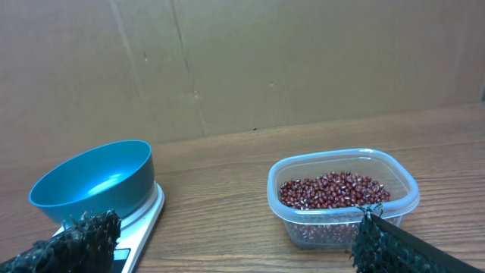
Looking at the blue bowl at (x=100, y=182), you'd find the gripper off to the right in this shot.
camera-frame move from the white scale at (x=139, y=222) to the blue bowl at (x=100, y=182): 9.9 cm to the left, 4.4 cm up and 7.5 cm forward
